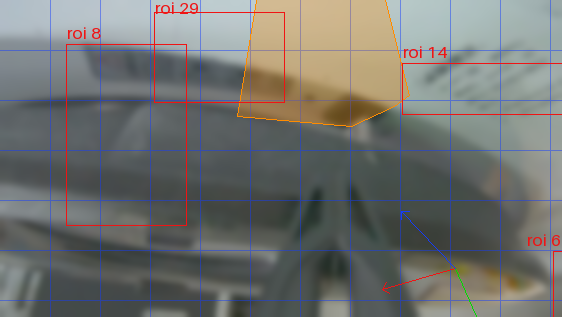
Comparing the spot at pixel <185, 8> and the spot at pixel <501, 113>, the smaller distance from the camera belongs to the spot at pixel <185, 8>.
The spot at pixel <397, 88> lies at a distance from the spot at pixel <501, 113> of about 39 millimeters.
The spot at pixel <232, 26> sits 106 millimeters from the camera.
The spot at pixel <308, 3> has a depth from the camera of 94 millimeters.
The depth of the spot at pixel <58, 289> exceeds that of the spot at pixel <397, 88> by 915 millimeters.
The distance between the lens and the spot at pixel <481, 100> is 121 millimeters.
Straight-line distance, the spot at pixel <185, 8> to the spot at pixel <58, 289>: 1145 millimeters.
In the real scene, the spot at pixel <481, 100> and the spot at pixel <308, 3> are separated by 69 millimeters, point to point.
